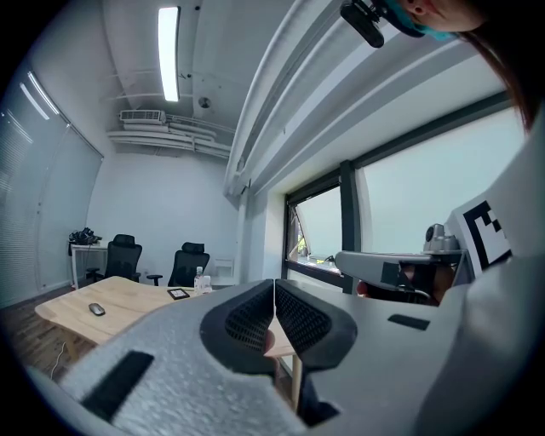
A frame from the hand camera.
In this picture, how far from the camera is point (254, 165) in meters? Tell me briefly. Close to 1.37 meters.
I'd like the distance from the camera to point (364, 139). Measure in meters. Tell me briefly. Around 0.62 meters.
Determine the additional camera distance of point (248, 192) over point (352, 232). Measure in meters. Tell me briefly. About 1.43 meters.
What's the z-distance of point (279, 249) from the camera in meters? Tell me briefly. Roughly 1.58 meters.
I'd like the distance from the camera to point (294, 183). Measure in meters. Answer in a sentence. Its depth is about 1.37 meters.
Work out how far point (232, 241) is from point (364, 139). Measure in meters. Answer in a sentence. I get 2.45 meters.
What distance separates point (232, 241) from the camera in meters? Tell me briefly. Depth: 2.44 meters.
